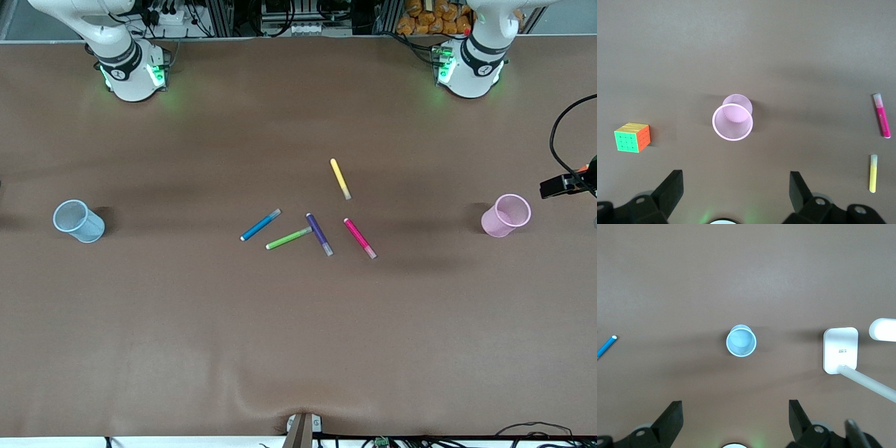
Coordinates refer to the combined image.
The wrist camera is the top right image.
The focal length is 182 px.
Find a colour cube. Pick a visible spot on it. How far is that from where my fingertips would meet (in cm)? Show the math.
Where the fingertips would meet: at (736, 182), depth ≈ 16.4 cm
Colour cube: at (632, 137), depth ≈ 47.0 cm
Forward = object depth - fingertip depth = 47.0 - 16.4 = 30.6 cm
Right of the fingertips ≈ -29.1 cm
Down from the fingertips ≈ -0.1 cm
Distance = sqrt(forward^2 + right^2 + down^2) = sqrt(30.6^2 + (-29.1)^2 + (-0.1)^2) = 42.2 cm
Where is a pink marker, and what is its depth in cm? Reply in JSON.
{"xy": [882, 115], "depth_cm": 46.5}
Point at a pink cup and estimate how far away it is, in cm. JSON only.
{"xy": [733, 122], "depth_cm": 49.2}
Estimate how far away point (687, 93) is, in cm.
48.0
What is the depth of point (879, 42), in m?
0.412
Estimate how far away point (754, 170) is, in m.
0.552
